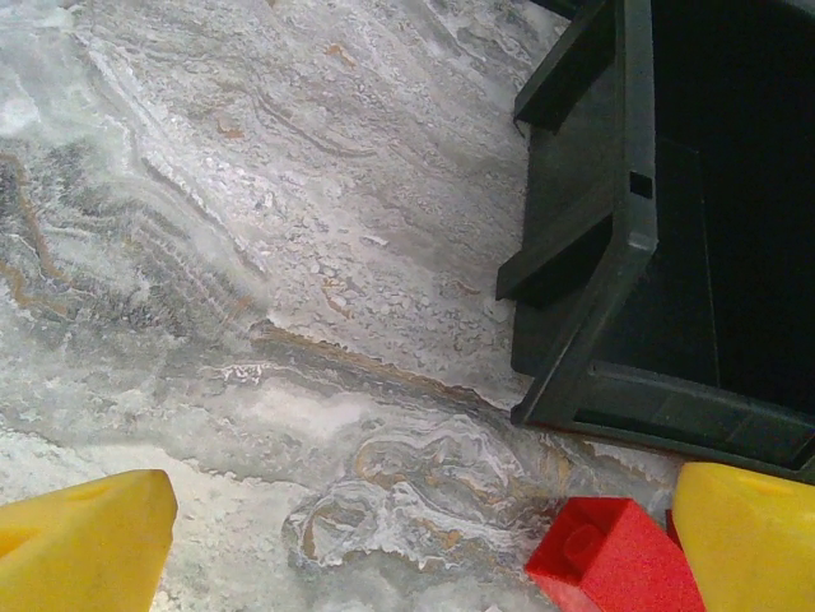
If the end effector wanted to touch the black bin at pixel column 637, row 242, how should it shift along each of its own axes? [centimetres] Shift 5.3cm right, 3.3cm up and 5.0cm forward.
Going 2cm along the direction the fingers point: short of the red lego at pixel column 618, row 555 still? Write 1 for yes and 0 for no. 1
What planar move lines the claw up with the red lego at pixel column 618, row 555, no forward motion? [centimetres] 5.8cm right and 5.6cm down.
